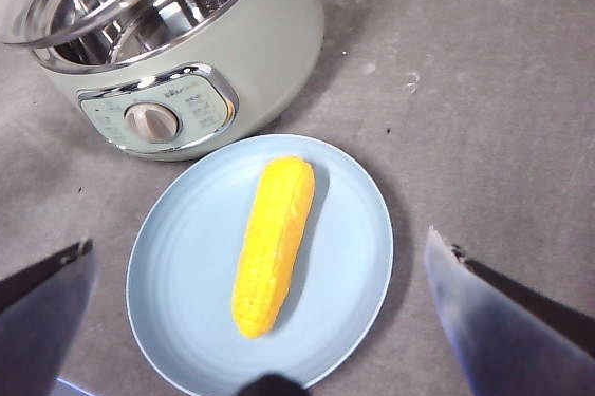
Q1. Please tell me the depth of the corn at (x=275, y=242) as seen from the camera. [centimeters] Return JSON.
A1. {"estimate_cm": 32.1}

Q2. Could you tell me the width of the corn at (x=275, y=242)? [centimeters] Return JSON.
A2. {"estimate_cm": 3.8}

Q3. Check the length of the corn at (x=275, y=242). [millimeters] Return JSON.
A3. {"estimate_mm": 131}

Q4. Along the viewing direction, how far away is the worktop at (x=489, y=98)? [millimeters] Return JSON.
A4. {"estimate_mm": 367}

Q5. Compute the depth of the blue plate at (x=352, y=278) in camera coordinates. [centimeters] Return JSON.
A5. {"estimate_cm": 32.2}

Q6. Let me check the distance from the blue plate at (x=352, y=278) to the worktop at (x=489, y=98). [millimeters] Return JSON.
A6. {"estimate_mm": 176}

